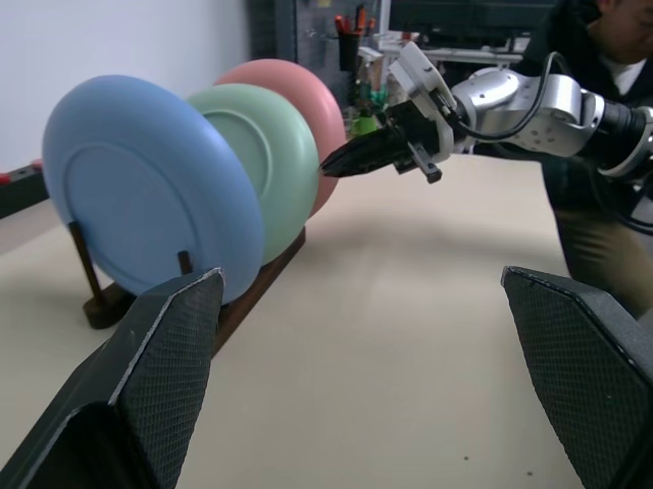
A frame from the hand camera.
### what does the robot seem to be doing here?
handling plates at a rack

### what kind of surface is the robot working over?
a plain off-white tabletop

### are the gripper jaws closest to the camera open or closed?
wide open

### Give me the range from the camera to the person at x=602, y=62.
881 millimeters.

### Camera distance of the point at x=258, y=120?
337 millimeters.

